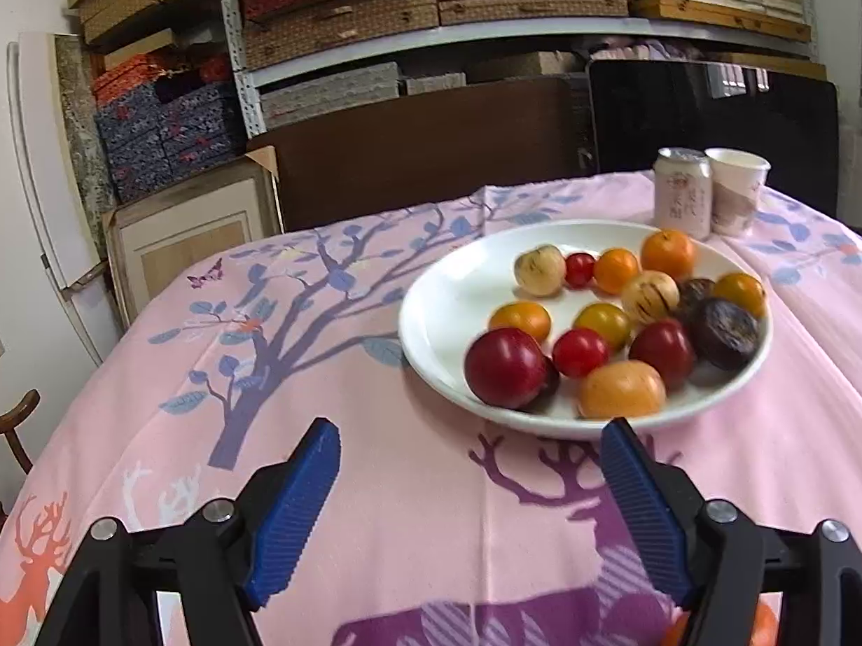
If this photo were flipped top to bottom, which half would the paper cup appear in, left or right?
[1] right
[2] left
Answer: 1
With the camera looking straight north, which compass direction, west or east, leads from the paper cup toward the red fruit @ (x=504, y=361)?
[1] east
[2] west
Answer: 2
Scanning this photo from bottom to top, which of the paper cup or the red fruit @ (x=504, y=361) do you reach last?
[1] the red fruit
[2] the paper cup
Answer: 2
